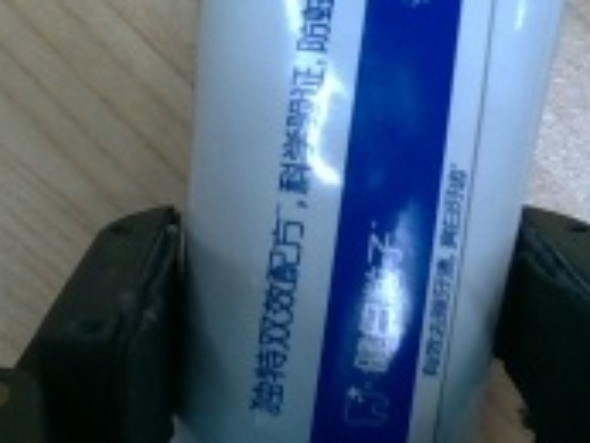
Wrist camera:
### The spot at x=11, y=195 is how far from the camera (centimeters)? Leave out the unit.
11.4

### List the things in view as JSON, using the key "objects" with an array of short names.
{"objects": ["white and blue tube", "black gripper jaws", "wood-grain surface"]}

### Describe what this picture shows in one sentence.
A white tube with a blue stripe and Chinese writing sits between two black gripper jaws above a light wood-grain surface.

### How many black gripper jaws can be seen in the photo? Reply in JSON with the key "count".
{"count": 2}

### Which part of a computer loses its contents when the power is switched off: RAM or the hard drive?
RAM

